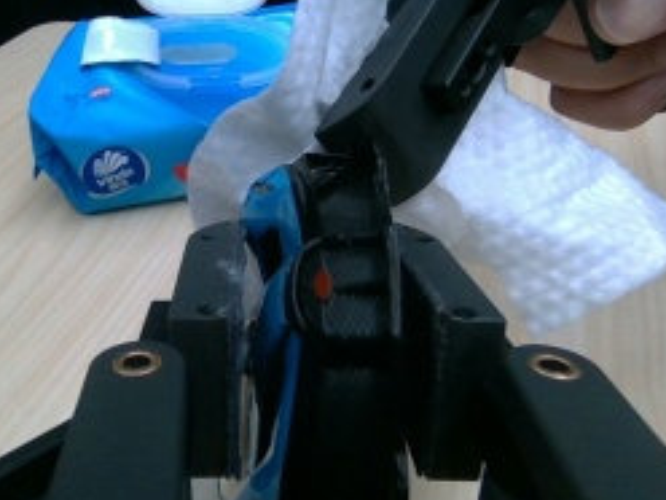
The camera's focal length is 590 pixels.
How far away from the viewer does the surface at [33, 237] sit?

0.299 m

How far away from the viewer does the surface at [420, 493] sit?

0.203 m

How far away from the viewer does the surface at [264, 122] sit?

0.109 m

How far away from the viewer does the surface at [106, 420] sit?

0.057 m

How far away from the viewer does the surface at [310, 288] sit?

0.079 m

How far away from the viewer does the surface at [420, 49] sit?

0.105 m

